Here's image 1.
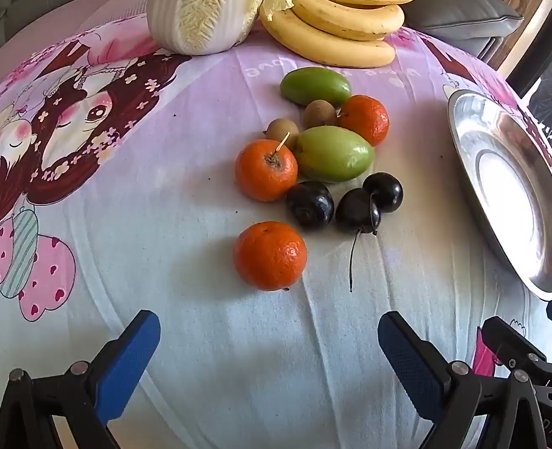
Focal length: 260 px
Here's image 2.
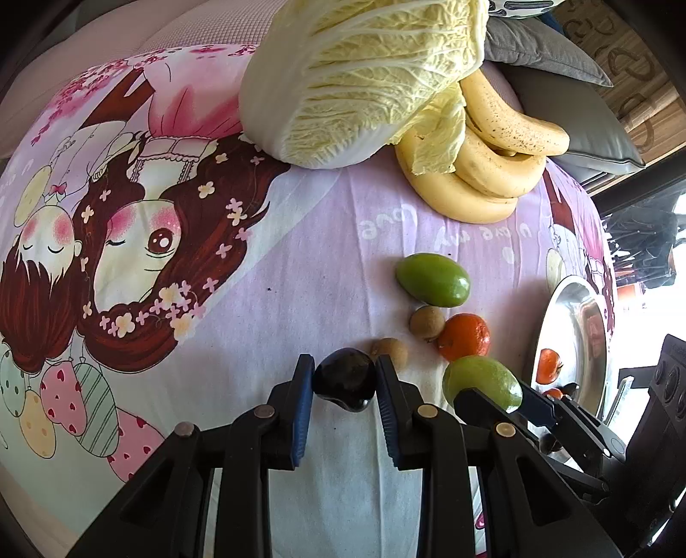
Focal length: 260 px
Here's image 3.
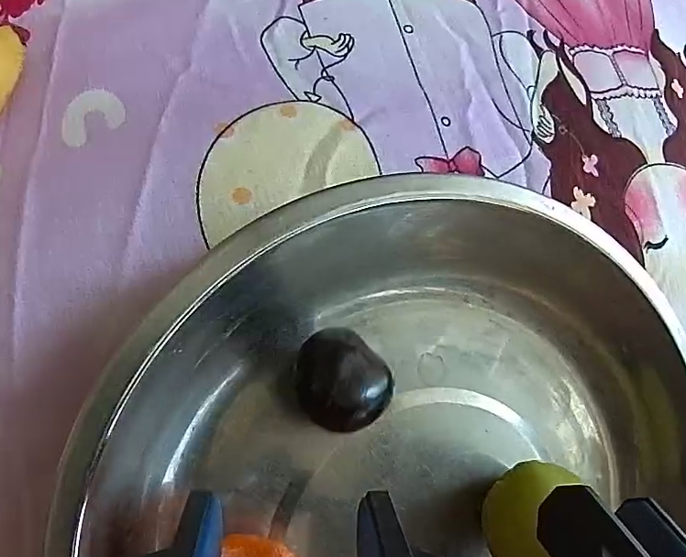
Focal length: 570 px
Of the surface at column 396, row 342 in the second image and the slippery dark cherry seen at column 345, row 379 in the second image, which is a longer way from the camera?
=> surface at column 396, row 342 in the second image
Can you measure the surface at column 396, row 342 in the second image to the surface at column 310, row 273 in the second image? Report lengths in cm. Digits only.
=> 7.5
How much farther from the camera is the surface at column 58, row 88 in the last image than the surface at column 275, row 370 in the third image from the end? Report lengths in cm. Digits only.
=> 4.0
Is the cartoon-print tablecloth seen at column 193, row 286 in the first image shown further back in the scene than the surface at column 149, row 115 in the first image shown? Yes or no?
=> No.
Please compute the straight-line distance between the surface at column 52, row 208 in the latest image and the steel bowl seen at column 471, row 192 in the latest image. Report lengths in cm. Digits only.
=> 13.0
